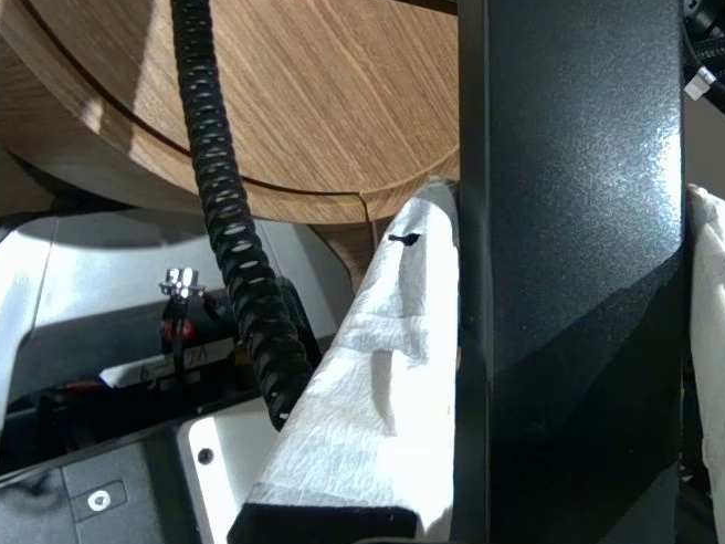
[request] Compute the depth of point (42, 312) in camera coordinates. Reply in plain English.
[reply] It's roughly 65.7 centimeters from the lens.
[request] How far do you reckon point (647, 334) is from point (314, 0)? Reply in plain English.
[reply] It comes to 35.7 centimeters.
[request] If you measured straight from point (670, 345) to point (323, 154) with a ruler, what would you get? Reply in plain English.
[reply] Best guess: 35.2 centimeters.
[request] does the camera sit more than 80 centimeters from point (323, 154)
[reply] No.
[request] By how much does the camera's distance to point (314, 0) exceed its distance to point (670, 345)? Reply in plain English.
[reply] Point (314, 0) is 31.3 centimeters farther back.
